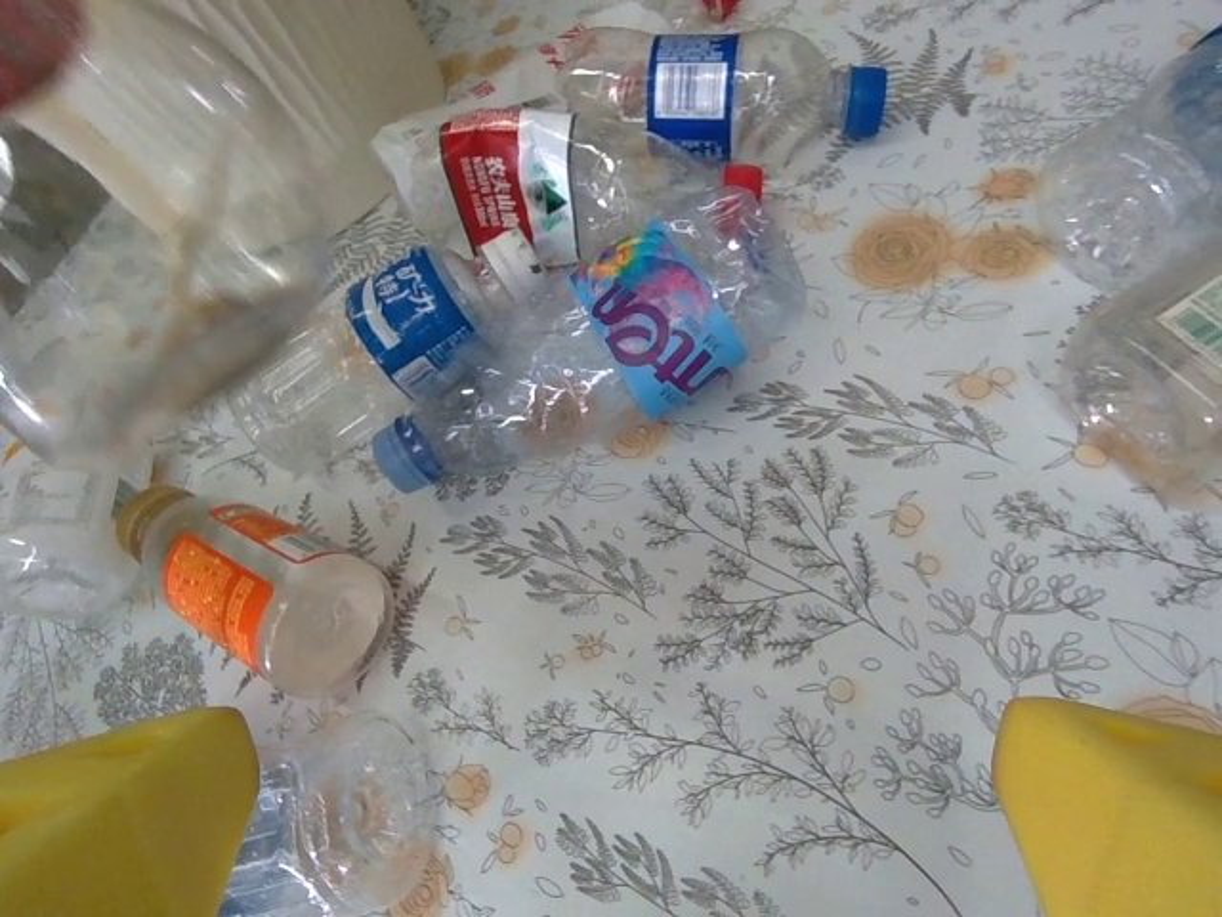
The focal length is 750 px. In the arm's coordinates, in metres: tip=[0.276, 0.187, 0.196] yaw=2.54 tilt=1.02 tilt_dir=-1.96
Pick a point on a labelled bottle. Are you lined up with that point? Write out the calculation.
Labelled bottle: at (270, 591)
Where the gripper would land if it went straight down: (809, 841)
Gap right in the image ≈ -0.178 m
Gap up in the image ≈ 0.086 m
Image right, in the arm's axes = (cos(yaw), sin(yaw)) = (cos(2.54), sin(2.54)) = (-0.824, 0.566)
Image up, in the arm's axes = (-sin(yaw), cos(yaw)) = (-0.566, -0.824)
Move = gap right * image right + gap up * image up = -0.178 * (-0.824, 0.566) + 0.086 * (-0.566, -0.824) = (0.098, -0.172) m
Goal = tip + move = (0.276, 0.187) + (0.098, -0.172) = (0.374, 0.015) m
Distance to move = sqrt(0.098^2 + (-0.172)^2) = 0.198 m
Lined up (within 0.02 m)? 0.198 >= 0.02, so no
